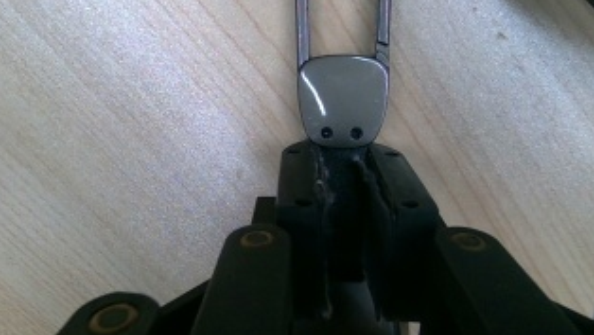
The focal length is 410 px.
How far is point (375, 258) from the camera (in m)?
0.077
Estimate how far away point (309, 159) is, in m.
0.082
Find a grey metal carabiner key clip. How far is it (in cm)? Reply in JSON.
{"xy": [341, 80], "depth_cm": 7.9}
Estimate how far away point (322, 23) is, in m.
0.096
